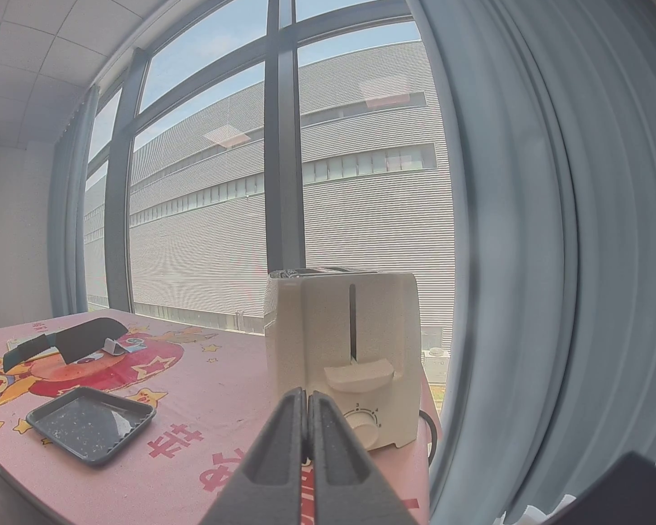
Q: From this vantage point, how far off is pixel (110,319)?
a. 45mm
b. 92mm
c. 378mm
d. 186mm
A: c
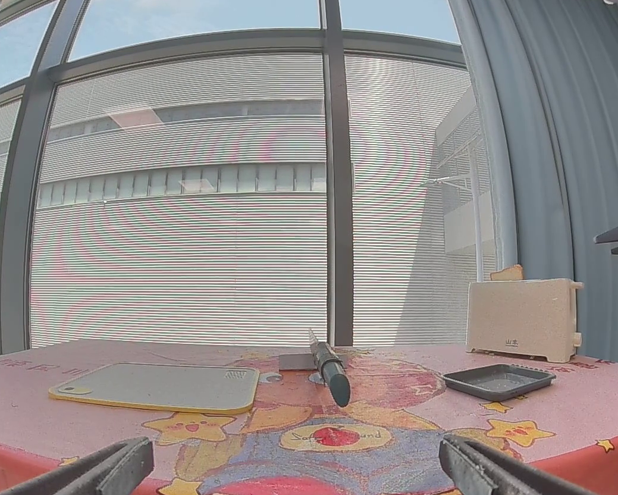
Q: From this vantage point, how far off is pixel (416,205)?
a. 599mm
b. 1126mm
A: b
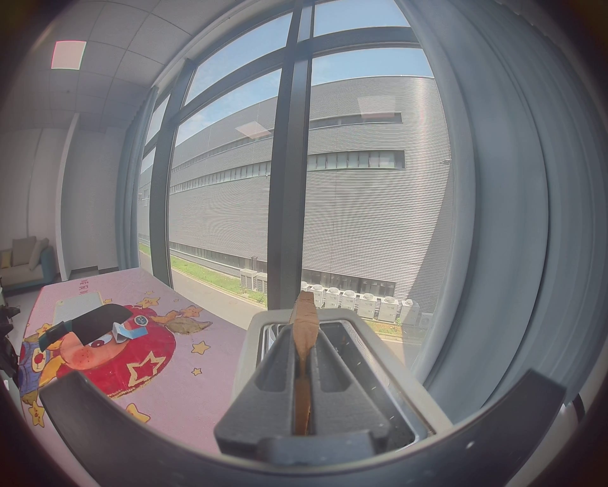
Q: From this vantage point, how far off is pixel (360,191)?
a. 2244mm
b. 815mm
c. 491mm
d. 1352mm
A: c
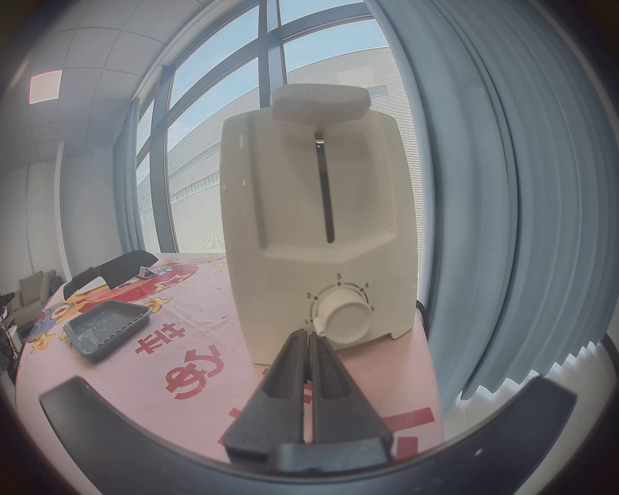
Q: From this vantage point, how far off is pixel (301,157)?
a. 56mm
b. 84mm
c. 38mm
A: b
